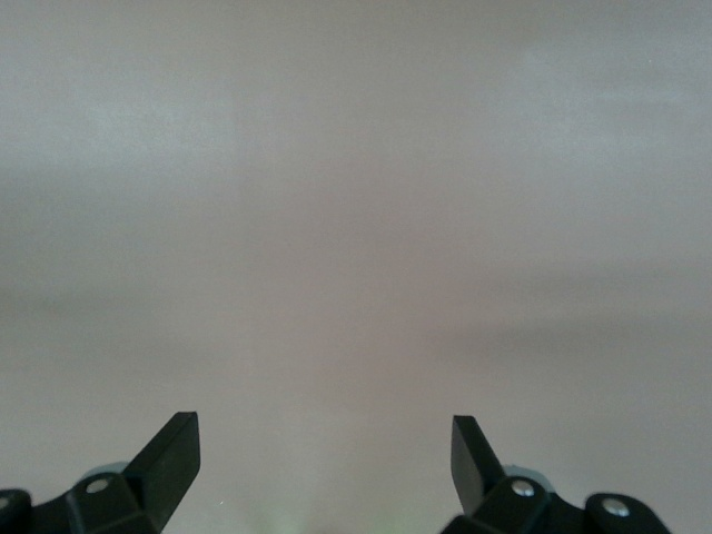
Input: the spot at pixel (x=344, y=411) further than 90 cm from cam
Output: No
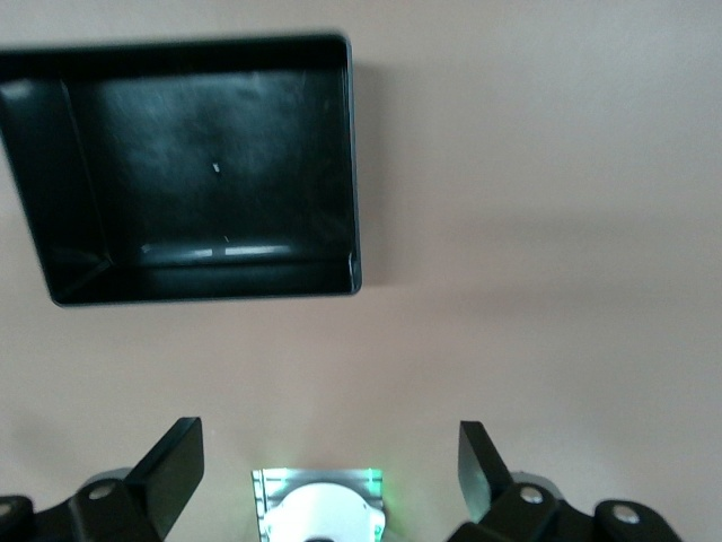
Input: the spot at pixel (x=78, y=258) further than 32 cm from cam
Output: Yes
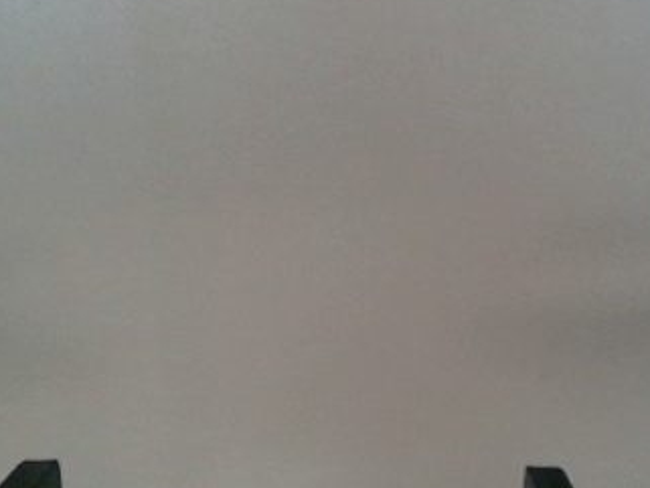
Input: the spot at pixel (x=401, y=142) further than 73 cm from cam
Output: No
